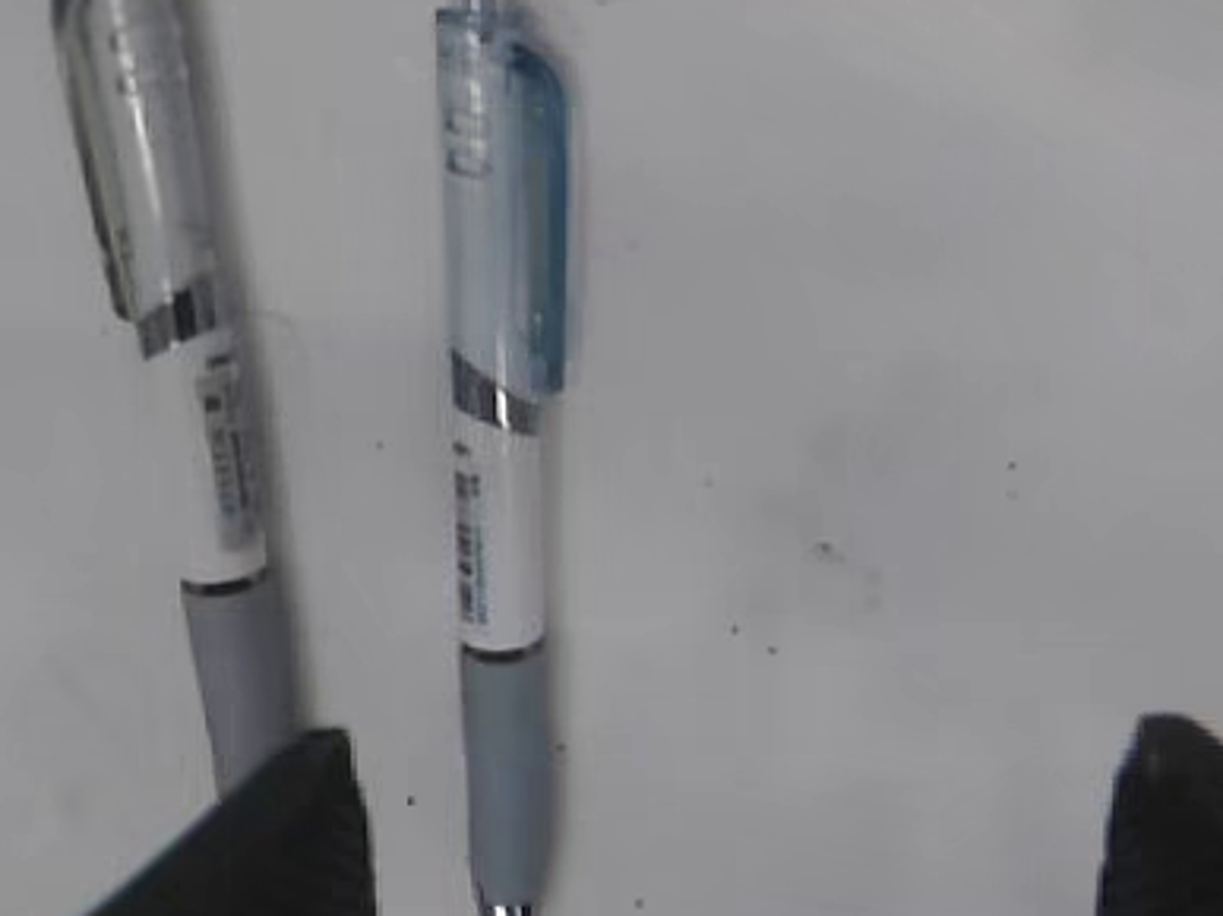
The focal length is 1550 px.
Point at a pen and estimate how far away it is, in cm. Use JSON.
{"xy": [115, 11], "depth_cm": 18.8}
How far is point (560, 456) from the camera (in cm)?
21.5
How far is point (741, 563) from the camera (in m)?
0.219
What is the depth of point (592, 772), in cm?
23.0
